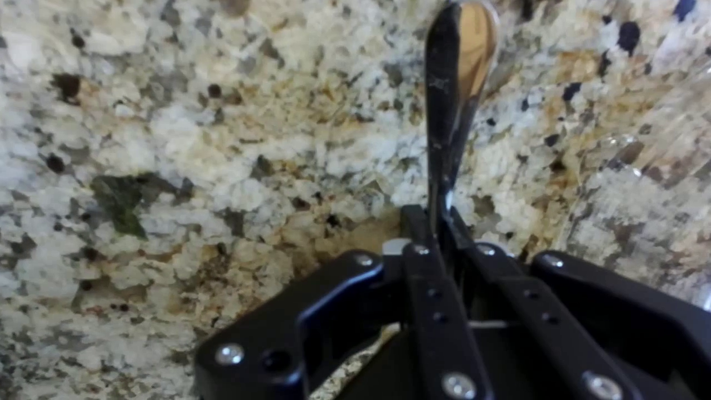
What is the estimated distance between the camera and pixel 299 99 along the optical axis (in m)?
0.15

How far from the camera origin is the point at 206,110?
0.471 feet

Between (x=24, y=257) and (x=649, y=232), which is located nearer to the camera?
(x=24, y=257)

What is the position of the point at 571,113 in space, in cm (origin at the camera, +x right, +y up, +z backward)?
(8.5, 3.5, -16.2)

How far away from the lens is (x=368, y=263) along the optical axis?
0.12 metres

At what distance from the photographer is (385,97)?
0.15 meters

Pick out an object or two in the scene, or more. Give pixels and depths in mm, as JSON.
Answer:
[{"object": "slim silver metal fork", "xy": [449, 103], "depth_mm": 131}]

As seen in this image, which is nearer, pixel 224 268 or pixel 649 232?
pixel 224 268

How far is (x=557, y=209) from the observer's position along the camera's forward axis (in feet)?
0.59

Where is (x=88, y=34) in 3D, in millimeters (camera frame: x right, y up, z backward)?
(-86, 53, -129)

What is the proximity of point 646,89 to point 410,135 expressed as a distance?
96 millimetres

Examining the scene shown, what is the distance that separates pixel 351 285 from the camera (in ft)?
0.36

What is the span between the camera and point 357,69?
0.14 metres

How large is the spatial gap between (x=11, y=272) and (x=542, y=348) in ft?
0.62

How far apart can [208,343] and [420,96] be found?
10.9 centimetres

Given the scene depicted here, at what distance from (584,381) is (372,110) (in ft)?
0.36

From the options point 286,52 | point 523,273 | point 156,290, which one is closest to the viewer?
point 523,273

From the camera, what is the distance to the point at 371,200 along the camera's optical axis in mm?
167
